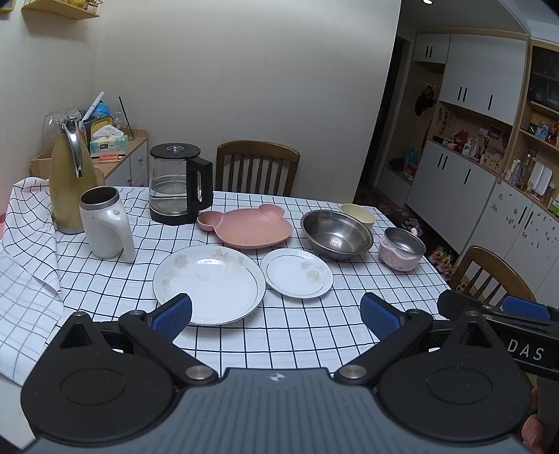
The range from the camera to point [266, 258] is 22.1 inches.
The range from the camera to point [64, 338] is 2.5 inches.
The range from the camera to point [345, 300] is 19.6 inches.
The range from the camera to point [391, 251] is 23.2 inches.
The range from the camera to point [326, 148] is 57.1 inches.
